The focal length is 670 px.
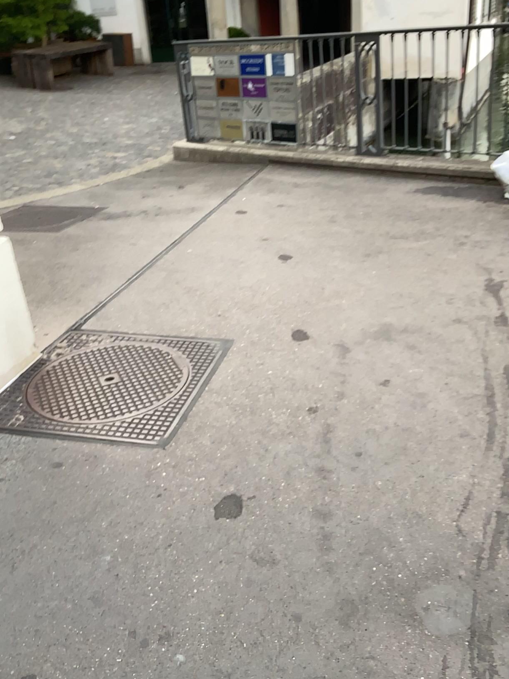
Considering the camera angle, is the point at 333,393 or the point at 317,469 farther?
the point at 333,393

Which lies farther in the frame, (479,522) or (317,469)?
(317,469)

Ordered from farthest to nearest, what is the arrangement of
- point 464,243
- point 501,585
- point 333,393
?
point 464,243
point 333,393
point 501,585

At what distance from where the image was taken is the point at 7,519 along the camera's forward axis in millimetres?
2084

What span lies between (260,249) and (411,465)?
7.40 feet

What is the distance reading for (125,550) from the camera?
192 cm

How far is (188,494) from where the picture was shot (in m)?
2.13

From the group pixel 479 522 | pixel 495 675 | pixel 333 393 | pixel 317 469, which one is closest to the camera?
pixel 495 675

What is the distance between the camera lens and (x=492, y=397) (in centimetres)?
247

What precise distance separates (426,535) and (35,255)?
129 inches

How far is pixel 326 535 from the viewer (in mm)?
1915

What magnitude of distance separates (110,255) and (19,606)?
9.12ft

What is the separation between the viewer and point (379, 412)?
244 centimetres

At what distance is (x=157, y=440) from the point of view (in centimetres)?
240

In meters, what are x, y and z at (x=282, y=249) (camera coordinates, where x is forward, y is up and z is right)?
(4.11, 0.55, 0.17)

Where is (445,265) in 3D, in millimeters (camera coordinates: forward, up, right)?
(3682, 409, 1054)

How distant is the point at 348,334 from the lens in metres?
3.02

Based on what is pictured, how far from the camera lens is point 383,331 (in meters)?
3.03

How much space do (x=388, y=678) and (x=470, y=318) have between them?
1913 mm

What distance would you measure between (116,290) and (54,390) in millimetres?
1070

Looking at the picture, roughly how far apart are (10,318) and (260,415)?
1.15m

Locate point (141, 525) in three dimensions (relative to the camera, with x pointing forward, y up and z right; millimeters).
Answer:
(2012, -551, -334)

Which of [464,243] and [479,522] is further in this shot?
[464,243]
